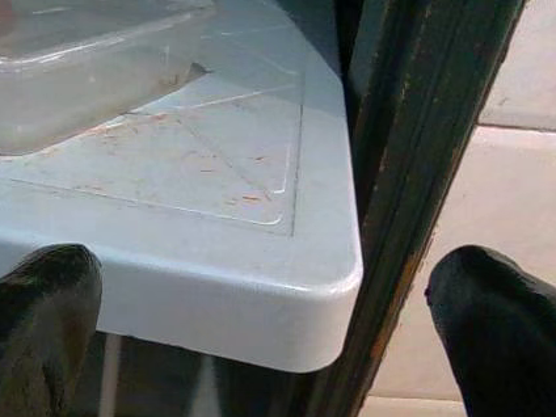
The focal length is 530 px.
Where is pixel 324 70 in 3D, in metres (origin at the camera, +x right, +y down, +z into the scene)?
(0.032, -0.097, 0.385)

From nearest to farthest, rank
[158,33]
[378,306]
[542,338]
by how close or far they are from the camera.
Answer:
[542,338] → [158,33] → [378,306]

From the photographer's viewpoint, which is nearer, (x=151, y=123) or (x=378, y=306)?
(x=151, y=123)

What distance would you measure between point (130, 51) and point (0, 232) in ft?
0.368

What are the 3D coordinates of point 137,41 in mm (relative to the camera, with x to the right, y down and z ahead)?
(-67, -79, 249)

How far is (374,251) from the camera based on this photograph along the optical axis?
36.5cm

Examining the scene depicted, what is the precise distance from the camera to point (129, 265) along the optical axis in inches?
7.21

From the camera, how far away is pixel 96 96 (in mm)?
247

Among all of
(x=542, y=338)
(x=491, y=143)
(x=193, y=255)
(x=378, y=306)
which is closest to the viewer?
(x=542, y=338)

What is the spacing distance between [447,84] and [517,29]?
40 millimetres

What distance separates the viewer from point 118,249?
0.597 ft

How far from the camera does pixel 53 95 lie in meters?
0.220

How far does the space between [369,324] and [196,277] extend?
0.813ft

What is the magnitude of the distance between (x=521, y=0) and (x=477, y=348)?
238mm

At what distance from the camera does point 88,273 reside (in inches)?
3.51

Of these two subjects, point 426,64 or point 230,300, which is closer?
point 230,300

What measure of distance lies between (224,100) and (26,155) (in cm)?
12.4

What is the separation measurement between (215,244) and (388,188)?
17.2cm

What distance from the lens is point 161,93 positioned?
0.302 meters

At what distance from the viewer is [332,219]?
0.712 feet

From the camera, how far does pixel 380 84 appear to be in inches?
12.94

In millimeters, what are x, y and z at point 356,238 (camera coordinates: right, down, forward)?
(29, 12, 208)

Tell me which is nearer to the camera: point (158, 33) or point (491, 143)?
point (158, 33)
